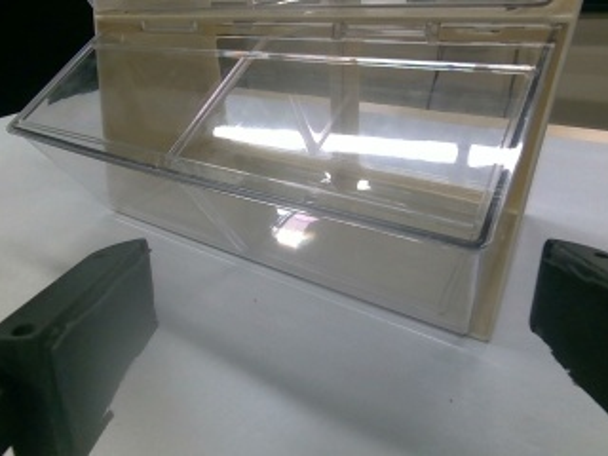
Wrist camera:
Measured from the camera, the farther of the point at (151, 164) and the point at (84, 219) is the point at (84, 219).
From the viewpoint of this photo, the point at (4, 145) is 0.449 m away.
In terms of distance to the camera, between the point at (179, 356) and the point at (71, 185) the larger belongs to the point at (71, 185).
